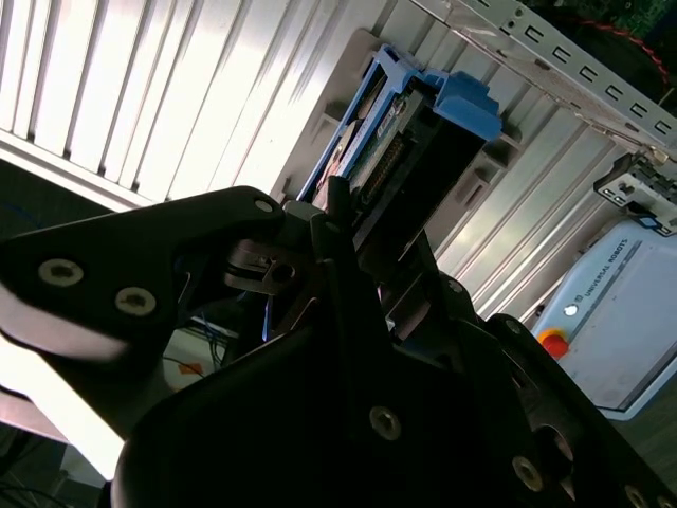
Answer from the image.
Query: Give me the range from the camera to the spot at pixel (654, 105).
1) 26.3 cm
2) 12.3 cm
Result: 1)
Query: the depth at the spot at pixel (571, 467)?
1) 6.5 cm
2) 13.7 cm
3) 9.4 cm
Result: 3)
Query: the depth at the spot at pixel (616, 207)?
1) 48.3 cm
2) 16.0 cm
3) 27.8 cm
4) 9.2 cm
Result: 1)
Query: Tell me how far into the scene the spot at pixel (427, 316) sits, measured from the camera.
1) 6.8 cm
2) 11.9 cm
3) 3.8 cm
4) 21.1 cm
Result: 2)
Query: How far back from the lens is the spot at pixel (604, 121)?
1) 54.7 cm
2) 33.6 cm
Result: 2)
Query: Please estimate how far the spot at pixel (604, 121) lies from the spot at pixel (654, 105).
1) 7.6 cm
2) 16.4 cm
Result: 1)
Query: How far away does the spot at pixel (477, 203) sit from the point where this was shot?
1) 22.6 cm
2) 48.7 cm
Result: 2)
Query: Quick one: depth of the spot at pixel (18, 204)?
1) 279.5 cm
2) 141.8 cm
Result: 2)
